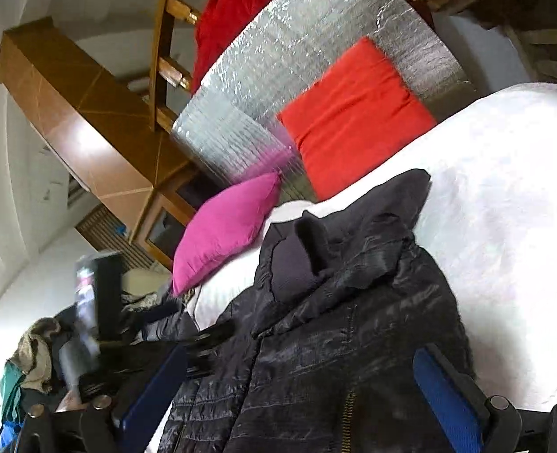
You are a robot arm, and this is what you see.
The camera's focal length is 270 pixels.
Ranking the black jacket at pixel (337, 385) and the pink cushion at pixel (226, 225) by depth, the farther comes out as the pink cushion.
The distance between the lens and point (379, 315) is 8 in.
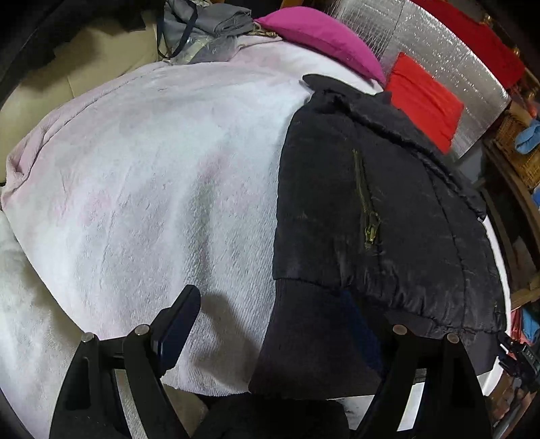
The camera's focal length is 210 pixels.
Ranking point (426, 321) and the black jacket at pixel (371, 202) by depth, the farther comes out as the black jacket at pixel (371, 202).
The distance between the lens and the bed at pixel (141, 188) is 6 in.
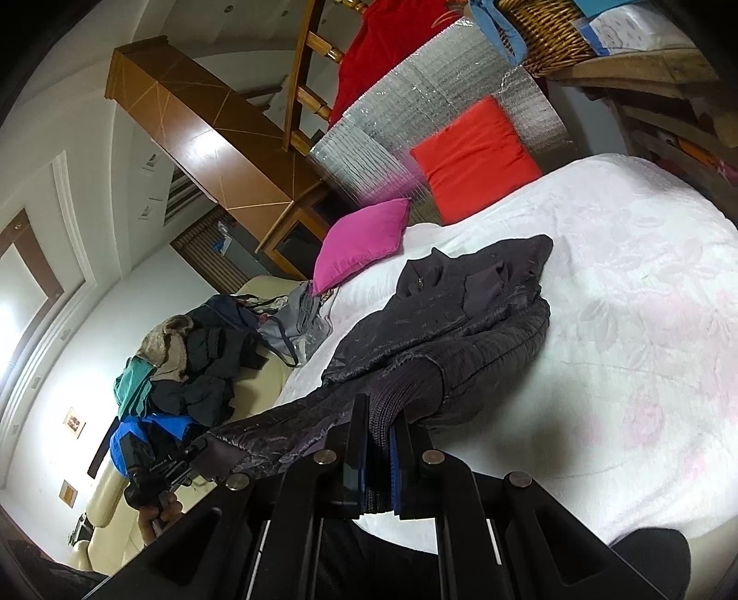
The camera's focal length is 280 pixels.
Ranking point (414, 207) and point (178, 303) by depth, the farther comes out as point (178, 303).
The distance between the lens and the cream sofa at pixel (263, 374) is 37 in.
